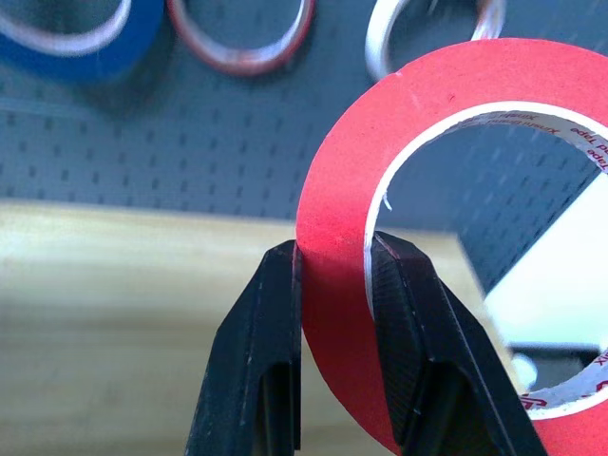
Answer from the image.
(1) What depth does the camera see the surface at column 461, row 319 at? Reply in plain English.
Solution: In camera coordinates, the surface at column 461, row 319 has a depth of 6.6 cm.
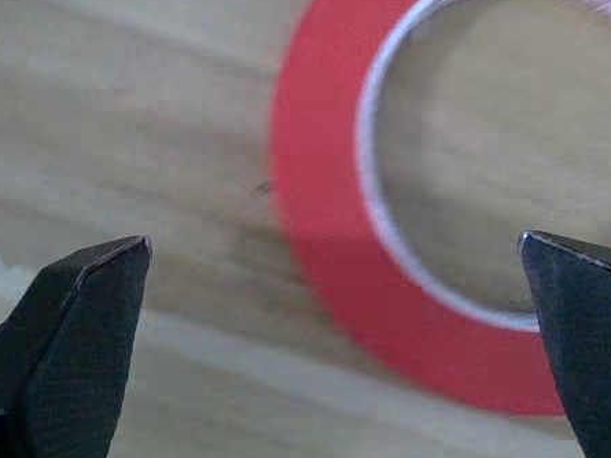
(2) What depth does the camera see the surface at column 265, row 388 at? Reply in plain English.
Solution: In camera coordinates, the surface at column 265, row 388 has a depth of 12.7 cm.
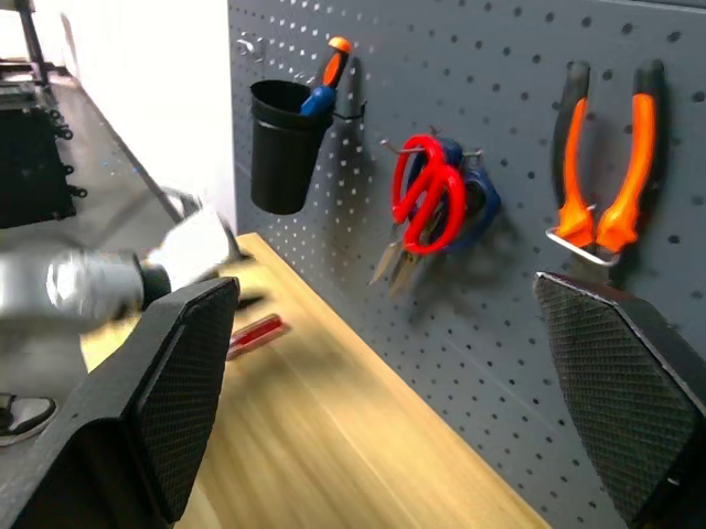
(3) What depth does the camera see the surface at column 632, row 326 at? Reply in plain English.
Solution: In camera coordinates, the surface at column 632, row 326 has a depth of 7.1 cm.
